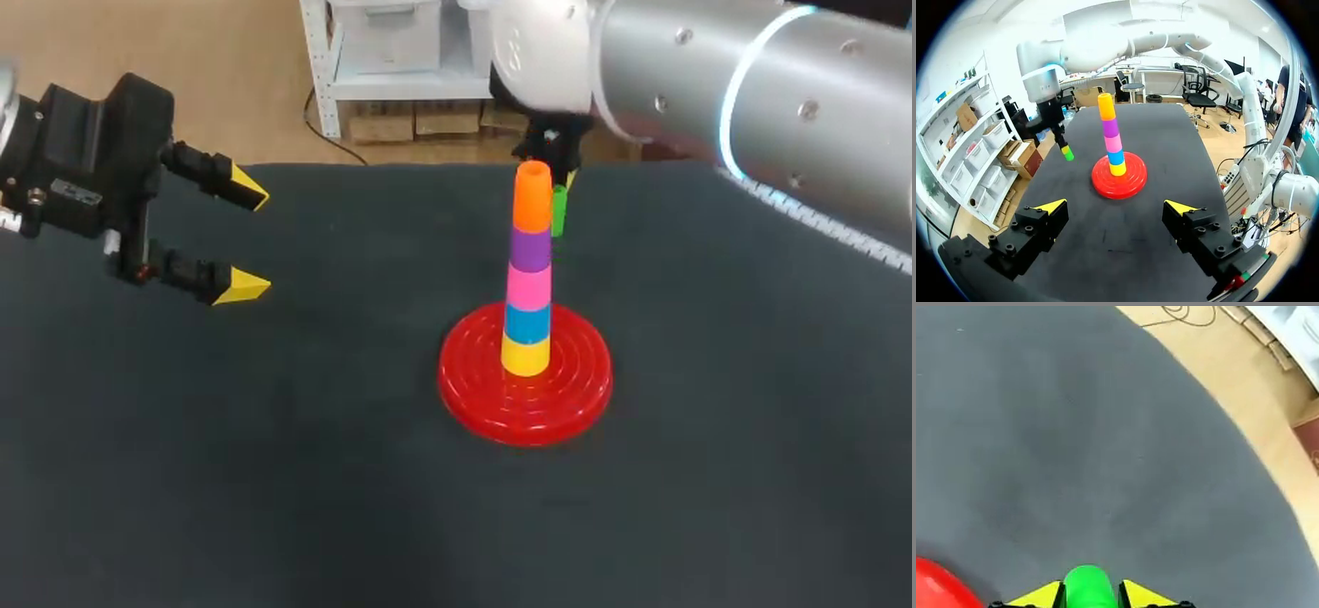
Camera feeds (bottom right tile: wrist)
I want to know how far the point at x=1210, y=409 is from the camera. Use a full sentence.

From the lens, the point at x=1210, y=409 is about 18.8 cm away.

What depth does the camera see the point at x=1075, y=376 at? Use a full sentence.

Looking through the camera, the point at x=1075, y=376 is about 18.6 cm away.

How far does the point at x=1063, y=318 lie from the point of view of this shot? Use a full sentence.

The image puts the point at x=1063, y=318 at a depth of 19.5 cm.

What is the depth value of the point at x=975, y=495? Use a full sentence.

Measured from the camera, the point at x=975, y=495 is 16.8 cm away.

Give me the depth of the point at x=1006, y=387. Use a full sentence.

The range from the camera to the point at x=1006, y=387 is 18.2 cm.

What distance is the point at x=951, y=451 from the camera at? Use a full sentence.

The distance between the lens and the point at x=951, y=451 is 17.2 cm.

